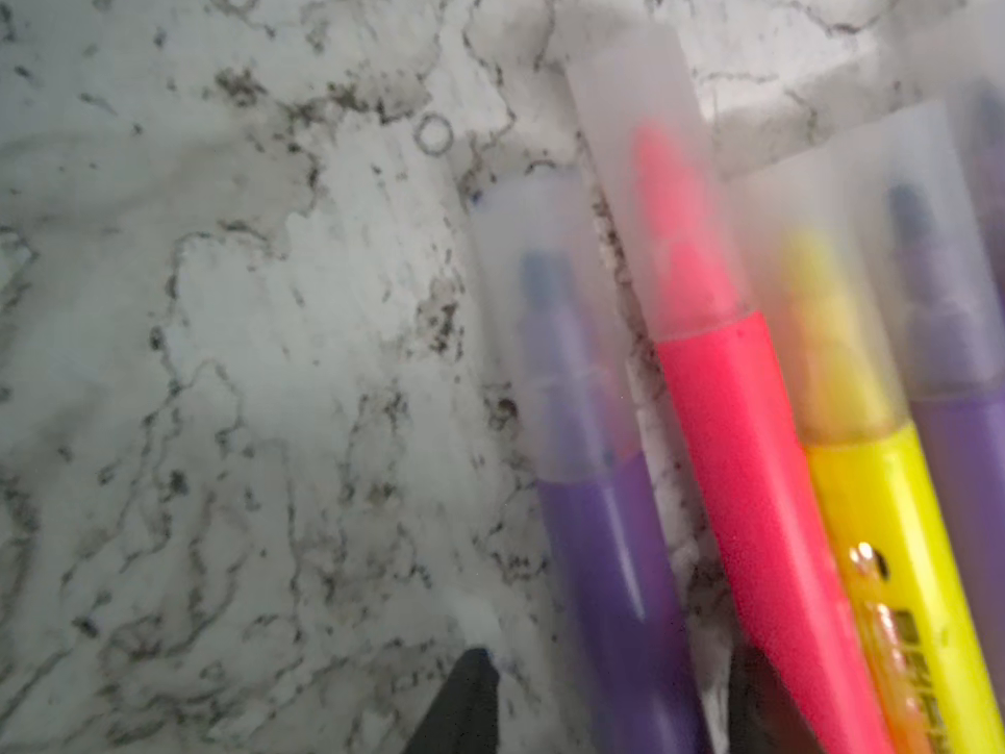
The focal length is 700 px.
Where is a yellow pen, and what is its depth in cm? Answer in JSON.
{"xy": [869, 470], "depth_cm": 9.0}
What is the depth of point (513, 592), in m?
0.099
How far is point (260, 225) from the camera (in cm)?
9.4
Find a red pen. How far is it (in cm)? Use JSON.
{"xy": [681, 187], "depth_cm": 9.2}
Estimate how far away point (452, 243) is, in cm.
9.6
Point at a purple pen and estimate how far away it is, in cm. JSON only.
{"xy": [550, 292], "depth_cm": 9.1}
